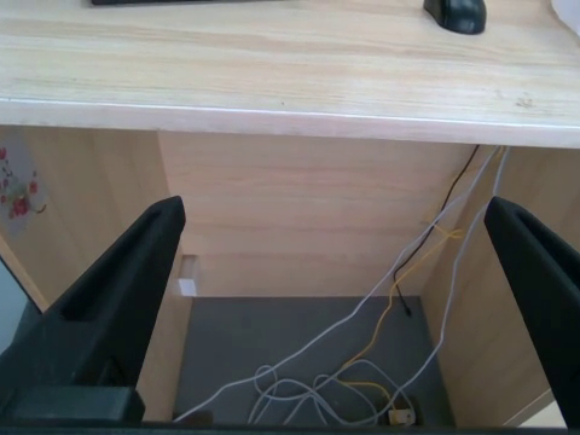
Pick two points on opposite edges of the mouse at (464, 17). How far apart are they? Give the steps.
Physical span ≈ 5.3 cm
Edge pixels: (433, 17), (485, 17)
Span in the image = 485 - 433 = 52 px
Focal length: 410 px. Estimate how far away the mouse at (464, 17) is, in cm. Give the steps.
Distance = focal length × physical span / span in the image = 410 × 5.3 / 52 = 41.8 cm
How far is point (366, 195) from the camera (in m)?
1.004
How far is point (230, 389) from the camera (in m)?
1.102
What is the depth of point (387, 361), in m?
1.190
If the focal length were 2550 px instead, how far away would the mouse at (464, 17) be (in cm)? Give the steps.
Distance = focal length × physical span / span in the image = 2550 × 5.3 / 52 = 259.9 cm
